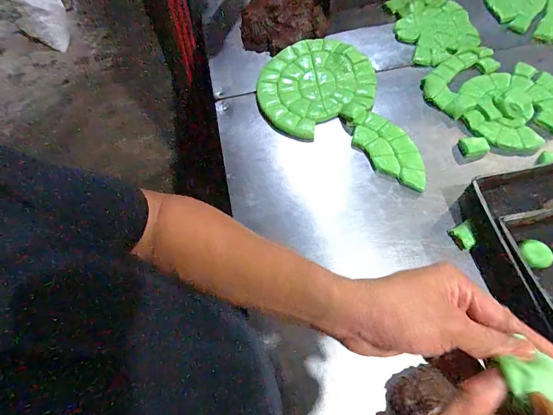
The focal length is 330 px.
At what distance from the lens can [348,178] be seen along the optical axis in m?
0.686

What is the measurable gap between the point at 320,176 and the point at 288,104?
0.202m

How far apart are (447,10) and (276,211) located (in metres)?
0.774

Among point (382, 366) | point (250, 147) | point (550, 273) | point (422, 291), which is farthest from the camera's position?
point (250, 147)

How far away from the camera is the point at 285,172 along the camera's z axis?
696mm

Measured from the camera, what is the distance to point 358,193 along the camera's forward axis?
669mm

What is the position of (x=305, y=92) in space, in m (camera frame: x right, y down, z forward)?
(0.070, -0.279, 0.791)

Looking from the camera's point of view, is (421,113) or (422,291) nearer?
(422,291)

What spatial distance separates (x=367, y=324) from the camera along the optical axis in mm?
225

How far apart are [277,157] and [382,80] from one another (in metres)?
0.354

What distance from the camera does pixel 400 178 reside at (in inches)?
26.32

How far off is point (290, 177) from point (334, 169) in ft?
0.316

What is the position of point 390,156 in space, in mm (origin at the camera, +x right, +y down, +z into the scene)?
(238, -107, 681)

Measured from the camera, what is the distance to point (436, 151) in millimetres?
708

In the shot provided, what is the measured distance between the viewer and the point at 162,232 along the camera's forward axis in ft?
1.024

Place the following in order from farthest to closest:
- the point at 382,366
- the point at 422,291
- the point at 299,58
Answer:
the point at 299,58 > the point at 382,366 > the point at 422,291

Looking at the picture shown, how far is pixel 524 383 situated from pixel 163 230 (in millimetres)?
296

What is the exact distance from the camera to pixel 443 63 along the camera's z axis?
0.815m

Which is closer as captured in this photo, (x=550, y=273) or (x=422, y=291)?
(x=422, y=291)

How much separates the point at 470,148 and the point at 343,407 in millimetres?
574

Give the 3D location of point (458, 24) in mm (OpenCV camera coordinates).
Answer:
(490, -492, 875)

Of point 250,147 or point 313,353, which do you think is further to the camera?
point 250,147

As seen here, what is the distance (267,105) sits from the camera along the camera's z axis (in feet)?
2.499
